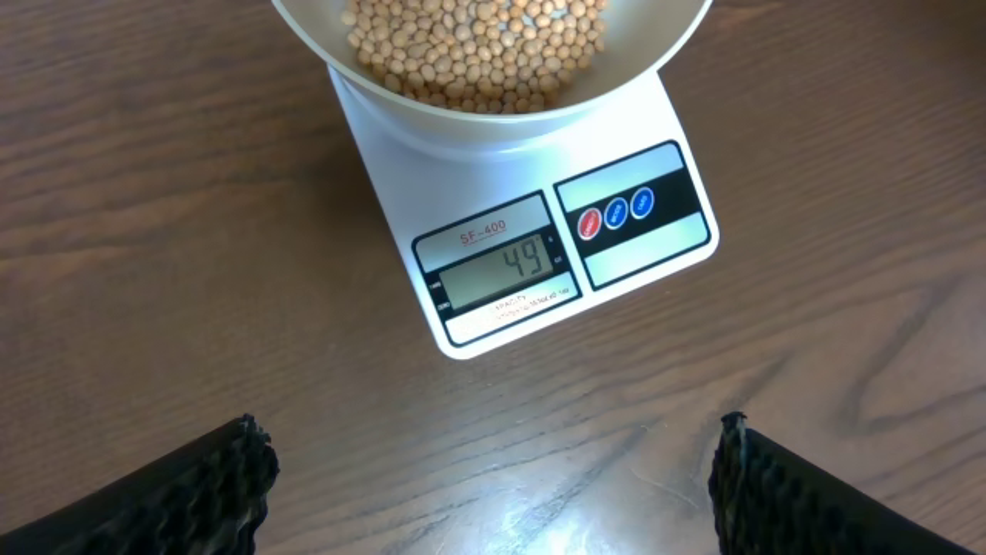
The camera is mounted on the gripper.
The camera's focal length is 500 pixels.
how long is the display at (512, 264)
About 5.2 cm
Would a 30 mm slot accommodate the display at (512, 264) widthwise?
Yes
